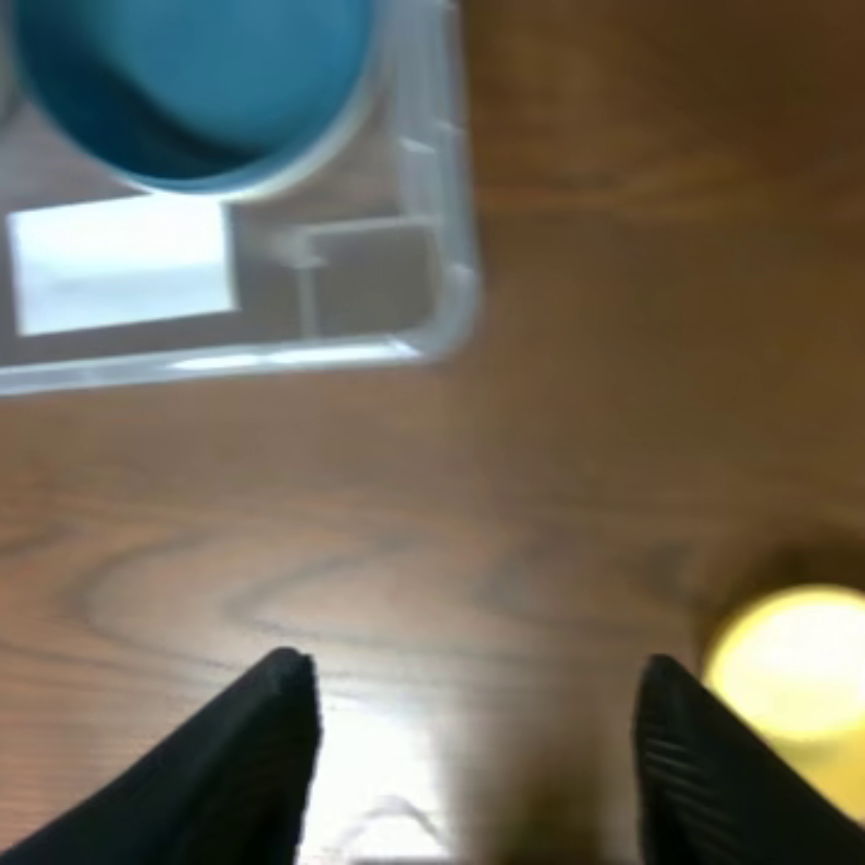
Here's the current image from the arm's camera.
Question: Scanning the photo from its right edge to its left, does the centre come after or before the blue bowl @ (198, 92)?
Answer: before

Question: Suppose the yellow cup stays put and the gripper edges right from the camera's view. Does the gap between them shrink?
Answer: yes

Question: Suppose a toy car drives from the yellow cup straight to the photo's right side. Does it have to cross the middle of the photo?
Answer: no

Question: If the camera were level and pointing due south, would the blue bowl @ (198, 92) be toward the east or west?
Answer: east

